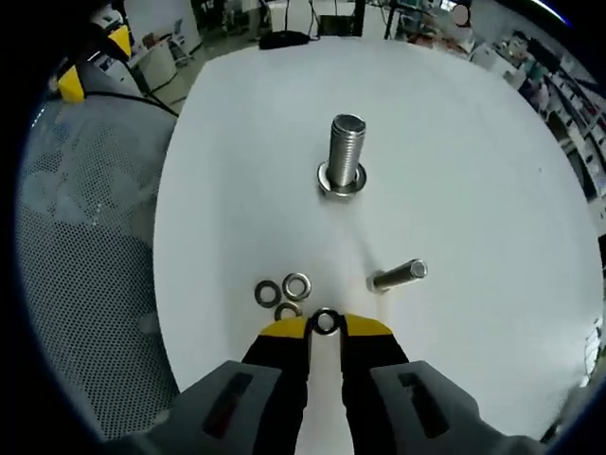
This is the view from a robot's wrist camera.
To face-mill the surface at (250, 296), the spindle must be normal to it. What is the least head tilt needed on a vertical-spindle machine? 0 degrees
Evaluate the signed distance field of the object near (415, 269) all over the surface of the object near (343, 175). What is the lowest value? 5.5 cm
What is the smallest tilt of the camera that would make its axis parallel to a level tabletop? 69 degrees
